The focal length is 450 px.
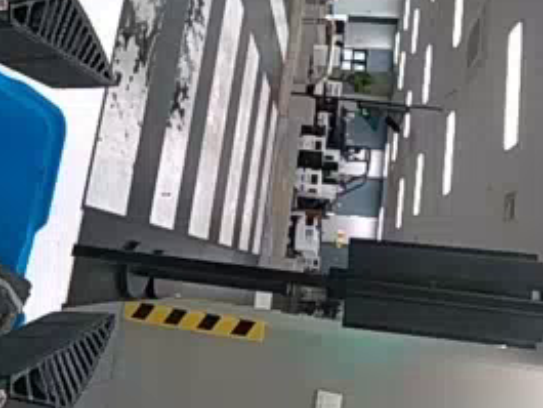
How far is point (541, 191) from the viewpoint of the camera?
11.708 ft

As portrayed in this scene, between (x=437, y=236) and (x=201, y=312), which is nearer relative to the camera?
(x=201, y=312)

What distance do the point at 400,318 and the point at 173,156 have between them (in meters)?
1.835

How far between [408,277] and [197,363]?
4.186 ft

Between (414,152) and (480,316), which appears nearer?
(480,316)

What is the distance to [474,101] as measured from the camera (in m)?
5.780

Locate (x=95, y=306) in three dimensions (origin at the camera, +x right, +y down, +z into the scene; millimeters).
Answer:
(-851, 495, 2151)

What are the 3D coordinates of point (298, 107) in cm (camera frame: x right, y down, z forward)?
(43.3, -157.0, 722.7)

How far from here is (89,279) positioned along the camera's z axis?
2109mm

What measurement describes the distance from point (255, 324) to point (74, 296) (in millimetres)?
894

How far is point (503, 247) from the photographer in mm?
4250

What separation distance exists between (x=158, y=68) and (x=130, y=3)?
44.6 cm

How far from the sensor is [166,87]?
268.0 cm

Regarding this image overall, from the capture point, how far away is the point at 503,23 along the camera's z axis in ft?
16.157

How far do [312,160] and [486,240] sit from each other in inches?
186.83

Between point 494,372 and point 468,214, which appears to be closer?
point 494,372

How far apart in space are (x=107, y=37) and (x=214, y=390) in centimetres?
204.5

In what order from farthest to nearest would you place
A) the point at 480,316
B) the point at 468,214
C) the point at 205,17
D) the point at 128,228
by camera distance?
the point at 468,214
the point at 205,17
the point at 128,228
the point at 480,316

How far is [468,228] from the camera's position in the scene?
213.75 inches

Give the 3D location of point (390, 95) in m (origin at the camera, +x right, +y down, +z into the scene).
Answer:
(2.294, -2.101, 8.553)

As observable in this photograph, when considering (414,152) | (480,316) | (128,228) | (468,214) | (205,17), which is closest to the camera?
(480,316)

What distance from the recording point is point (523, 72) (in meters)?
4.215

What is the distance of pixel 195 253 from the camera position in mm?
3655
